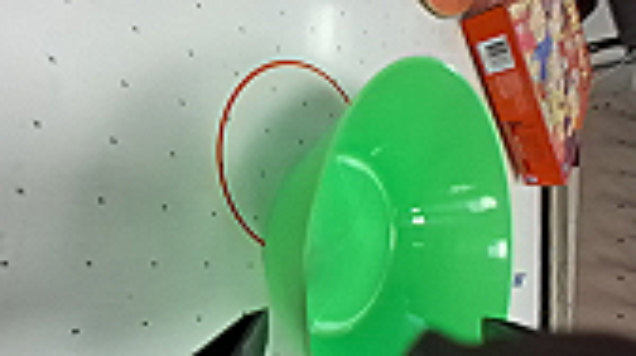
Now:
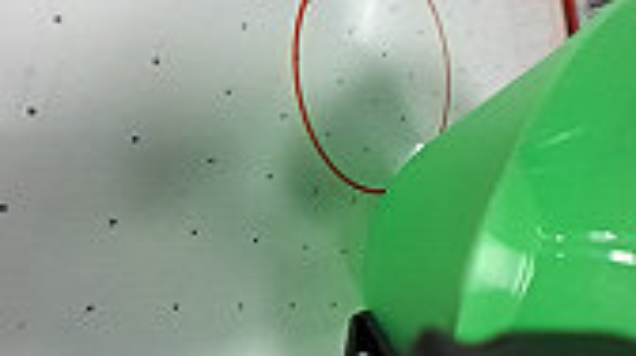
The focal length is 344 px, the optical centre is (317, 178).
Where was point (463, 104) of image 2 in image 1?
hidden
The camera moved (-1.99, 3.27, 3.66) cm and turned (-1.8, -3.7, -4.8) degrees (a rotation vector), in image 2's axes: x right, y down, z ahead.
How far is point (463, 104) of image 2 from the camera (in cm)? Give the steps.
Match in image 1: hidden, so can't triangulate
Depth by eye ≈ 19.2 cm
